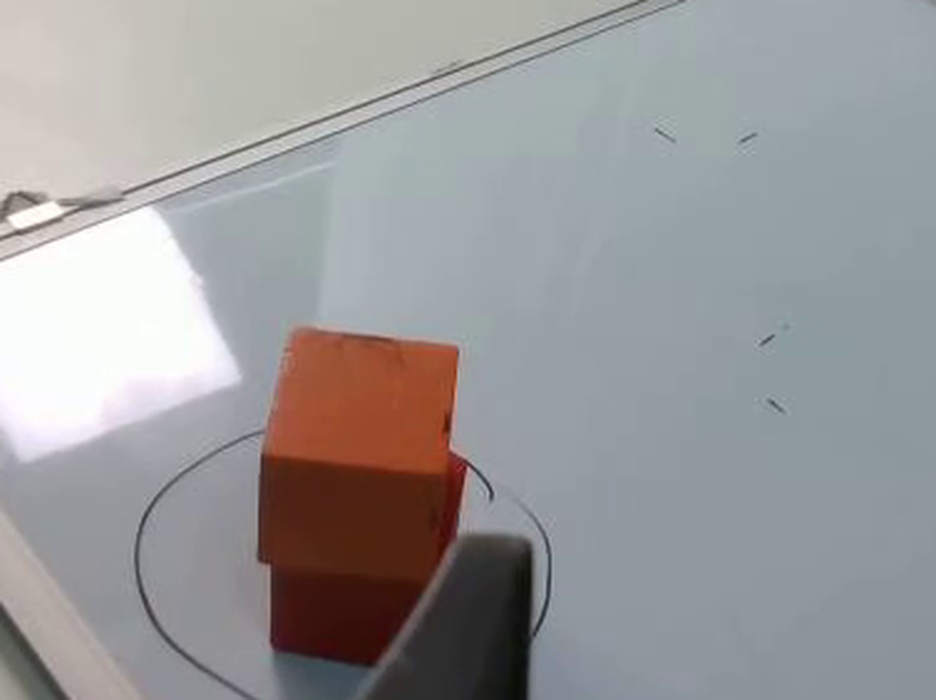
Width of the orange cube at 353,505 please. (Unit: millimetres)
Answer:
About 50 mm across.
